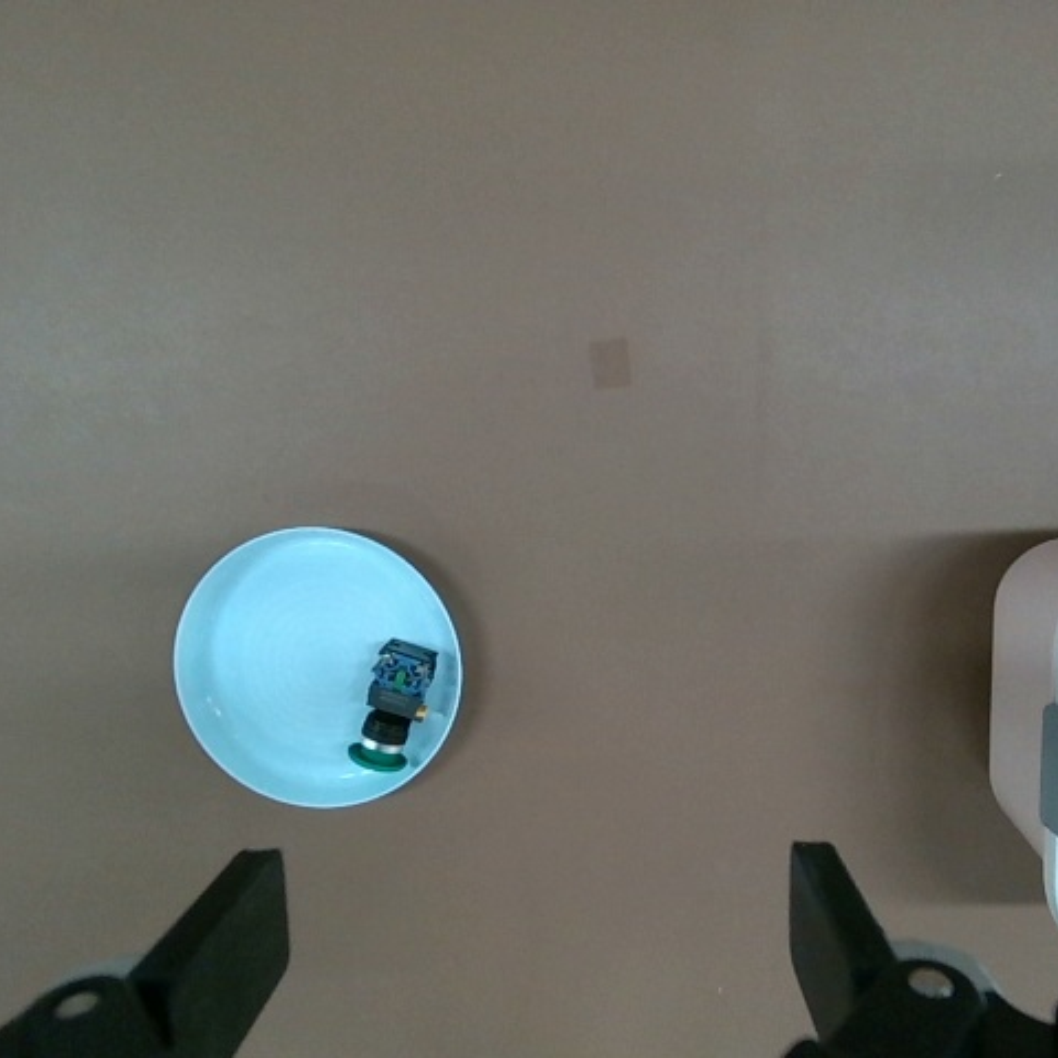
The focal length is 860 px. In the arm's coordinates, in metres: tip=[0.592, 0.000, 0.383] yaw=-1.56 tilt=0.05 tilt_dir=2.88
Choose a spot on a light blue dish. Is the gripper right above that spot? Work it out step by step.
Light blue dish: at (285, 627)
Spot straight below the gripper: (590, 553)
Error right in the image ≈ -0.201 m
Error up in the image ≈ -0.046 m
Image right, in the arm's axes = (cos(yaw), sin(yaw)) = (cos(-1.56), sin(-1.56)) = (0.011, -1.000)
Image up, in the arm's axes = (-sin(yaw), cos(yaw)) = (1.000, 0.011)
Move = error right × image right + error up × image up = -0.201 × (0.011, -1.000) + (-0.046) × (1.000, 0.011) = (-0.048, 0.200) m
Goal = tip + move = (0.592, 0.000) + (-0.048, 0.200) = (0.544, 0.200) m
Length of the move = √((-0.048)² + 0.200²) = 0.206 m
Lined up (within 0.02 m)? 0.206 ≥ 0.02, so no
